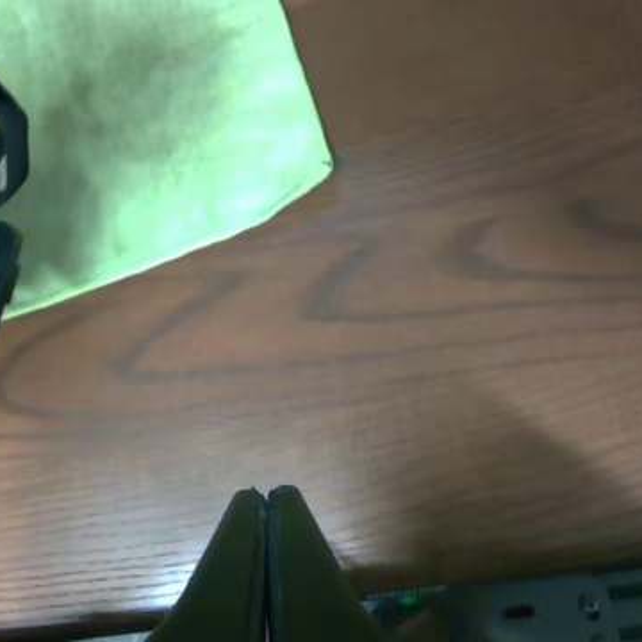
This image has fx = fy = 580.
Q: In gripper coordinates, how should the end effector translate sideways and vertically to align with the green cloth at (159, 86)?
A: left: 7.4 centimeters, up: 5.0 centimeters
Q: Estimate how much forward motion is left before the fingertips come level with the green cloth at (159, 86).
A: 37.8 centimeters
